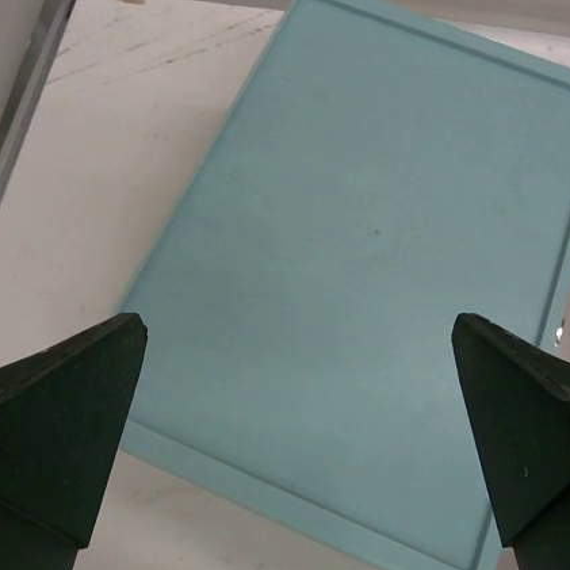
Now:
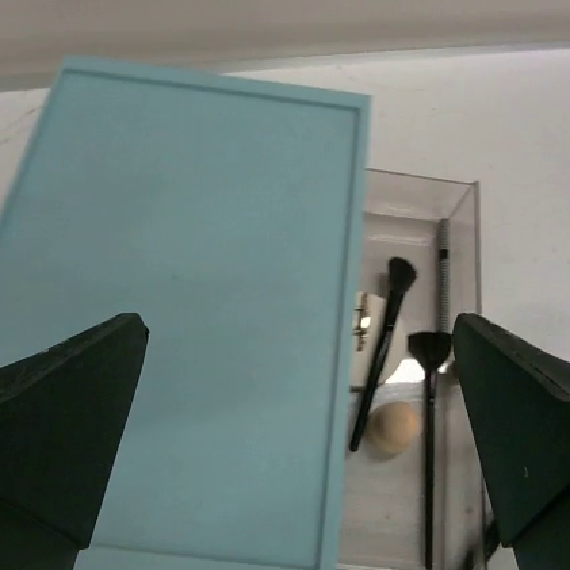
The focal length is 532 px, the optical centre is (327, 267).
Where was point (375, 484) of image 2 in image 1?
hidden
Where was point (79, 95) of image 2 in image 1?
[314, 19]
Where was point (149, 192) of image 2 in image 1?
[366, 138]
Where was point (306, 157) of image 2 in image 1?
[537, 140]
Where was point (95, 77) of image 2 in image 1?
[333, 4]
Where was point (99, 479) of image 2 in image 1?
on the gripper
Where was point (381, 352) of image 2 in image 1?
hidden
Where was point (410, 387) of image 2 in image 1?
hidden
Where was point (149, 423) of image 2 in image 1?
[324, 376]
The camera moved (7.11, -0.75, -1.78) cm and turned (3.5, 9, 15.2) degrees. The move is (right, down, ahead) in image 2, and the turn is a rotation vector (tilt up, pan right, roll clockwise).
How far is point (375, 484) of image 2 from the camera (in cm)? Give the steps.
Same point in image 1: hidden, so can't triangulate
Depth ~ 43.6 cm
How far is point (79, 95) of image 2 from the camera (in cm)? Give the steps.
Same point in image 1: (314, 19)
Lens distortion: small
With the camera's turn undone = (314, 19) rotated by (-3.5, -9, -15.2) degrees = (171, 74)
Shift in x = 171 - 79 = 92 px
Pixels from centre = 171 - 327 = -156 px
Depth = (focal length * move right - pixels from centre * move ahead) / shift = (532 * 7.11 - (-156) * (-1.78)) / 92 = (3782.52 - 277.68) / 92 = 3504.84 / 92 = 38.1 cm
